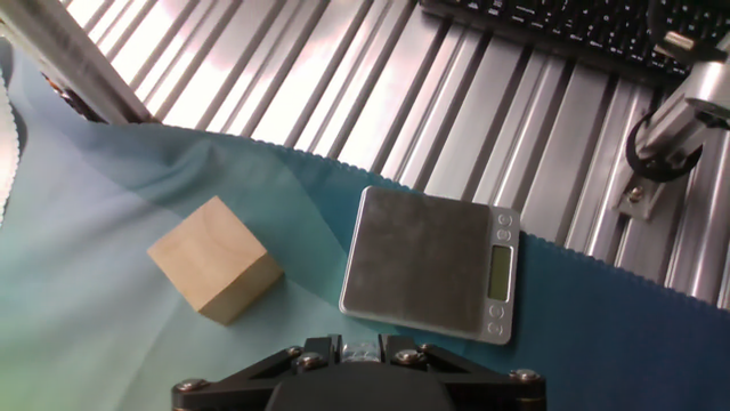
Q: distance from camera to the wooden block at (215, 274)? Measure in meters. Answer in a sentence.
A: From the lens, the wooden block at (215, 274) is about 0.345 m away.
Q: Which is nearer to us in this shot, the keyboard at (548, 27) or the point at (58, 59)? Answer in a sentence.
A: Of the keyboard at (548, 27) and the point at (58, 59), the lower depth value goes to the point at (58, 59).
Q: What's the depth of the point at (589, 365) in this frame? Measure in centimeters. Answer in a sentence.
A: Seen from the camera, the point at (589, 365) lies at a depth of 36.8 cm.
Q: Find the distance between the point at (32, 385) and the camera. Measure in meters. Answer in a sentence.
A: Seen from the camera, the point at (32, 385) lies at a depth of 0.376 m.
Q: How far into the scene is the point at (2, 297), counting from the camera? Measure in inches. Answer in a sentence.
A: The estimated depth of the point at (2, 297) from the camera is 15.8 in.
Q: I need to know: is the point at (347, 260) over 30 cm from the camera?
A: Yes.
